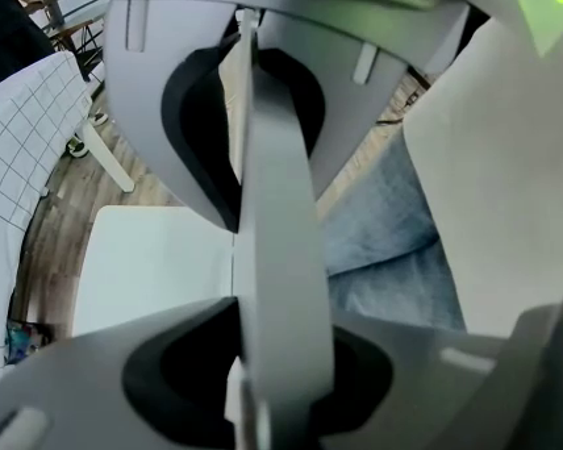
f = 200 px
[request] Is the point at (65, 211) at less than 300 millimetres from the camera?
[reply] No.
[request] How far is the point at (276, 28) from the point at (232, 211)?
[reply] Best guess: 76 millimetres.
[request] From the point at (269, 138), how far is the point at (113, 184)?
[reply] Straight line: 1221 millimetres.
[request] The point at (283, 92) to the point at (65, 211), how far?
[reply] Just about 1384 millimetres.
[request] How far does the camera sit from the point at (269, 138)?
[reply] Its depth is about 76 millimetres.
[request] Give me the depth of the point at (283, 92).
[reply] Roughly 88 millimetres from the viewpoint.
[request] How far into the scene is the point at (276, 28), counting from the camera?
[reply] Estimated at 37 millimetres.
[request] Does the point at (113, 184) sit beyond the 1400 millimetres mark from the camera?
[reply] No.
